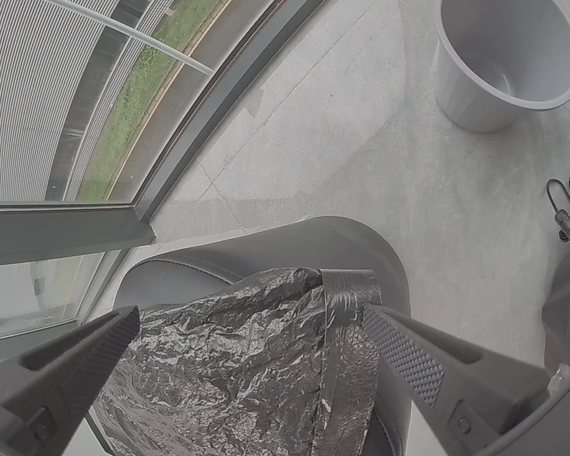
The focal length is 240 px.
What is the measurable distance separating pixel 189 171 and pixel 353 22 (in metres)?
0.636

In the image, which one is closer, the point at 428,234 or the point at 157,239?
the point at 428,234

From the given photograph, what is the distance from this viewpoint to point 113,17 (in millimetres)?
281

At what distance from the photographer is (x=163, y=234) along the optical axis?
0.794m

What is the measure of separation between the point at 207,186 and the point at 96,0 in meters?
0.551

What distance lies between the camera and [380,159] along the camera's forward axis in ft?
1.608

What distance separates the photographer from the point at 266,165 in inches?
23.59

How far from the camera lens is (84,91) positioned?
366 mm

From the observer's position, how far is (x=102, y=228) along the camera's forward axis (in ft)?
2.093

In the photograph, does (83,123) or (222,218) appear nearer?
(83,123)

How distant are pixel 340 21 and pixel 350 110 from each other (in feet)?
0.810

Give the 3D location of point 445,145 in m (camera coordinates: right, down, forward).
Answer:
(0.336, -0.155, 0.432)

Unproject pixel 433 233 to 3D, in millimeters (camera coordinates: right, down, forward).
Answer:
(308, 19, 469)

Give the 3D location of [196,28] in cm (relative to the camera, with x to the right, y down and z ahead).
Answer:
(-20.0, -47.3, 42.3)

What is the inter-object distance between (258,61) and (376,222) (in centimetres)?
49.9

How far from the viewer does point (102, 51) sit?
0.323 m

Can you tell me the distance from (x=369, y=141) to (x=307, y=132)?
0.148 m

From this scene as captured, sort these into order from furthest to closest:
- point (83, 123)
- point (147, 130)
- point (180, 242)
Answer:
point (180, 242), point (147, 130), point (83, 123)

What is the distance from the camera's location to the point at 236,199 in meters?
0.648

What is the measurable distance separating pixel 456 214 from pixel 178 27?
73.2 centimetres

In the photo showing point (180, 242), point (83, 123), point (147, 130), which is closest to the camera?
point (83, 123)

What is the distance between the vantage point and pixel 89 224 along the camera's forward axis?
0.614m

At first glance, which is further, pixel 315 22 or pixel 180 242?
pixel 180 242
